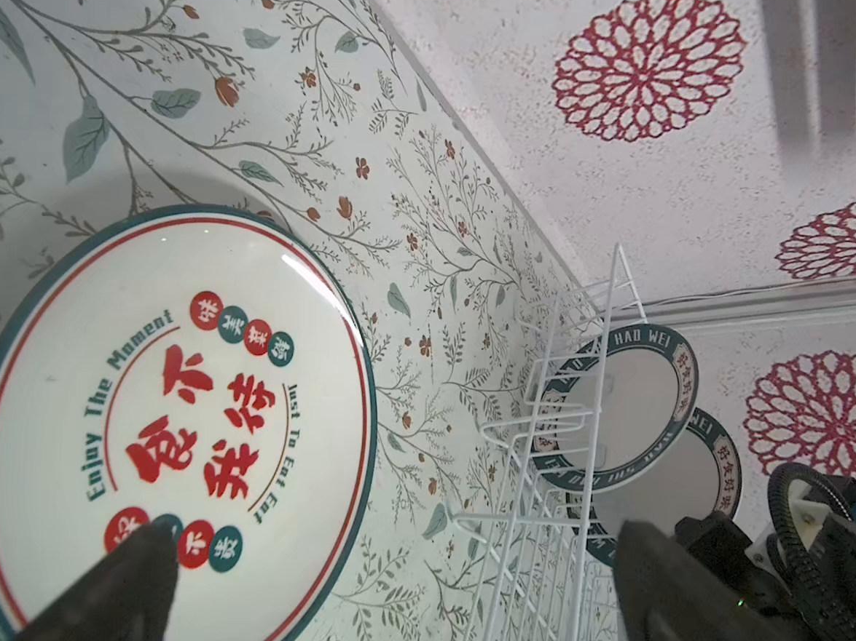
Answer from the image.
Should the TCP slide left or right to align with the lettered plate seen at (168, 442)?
left
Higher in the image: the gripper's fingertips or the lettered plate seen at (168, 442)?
the lettered plate seen at (168, 442)
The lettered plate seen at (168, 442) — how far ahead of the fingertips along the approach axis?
10.9 cm
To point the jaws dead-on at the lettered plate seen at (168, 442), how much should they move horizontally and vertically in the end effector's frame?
10.2 cm left; 7.9 cm down
